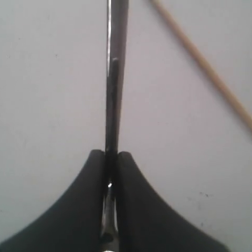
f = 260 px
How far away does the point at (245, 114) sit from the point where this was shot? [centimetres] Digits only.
28.4
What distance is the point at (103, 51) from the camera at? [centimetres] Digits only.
26.7
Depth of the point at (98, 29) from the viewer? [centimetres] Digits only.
26.5
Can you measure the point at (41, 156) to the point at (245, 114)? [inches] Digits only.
8.7
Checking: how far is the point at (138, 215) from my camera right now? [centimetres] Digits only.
7.9
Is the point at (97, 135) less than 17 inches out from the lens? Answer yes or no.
yes
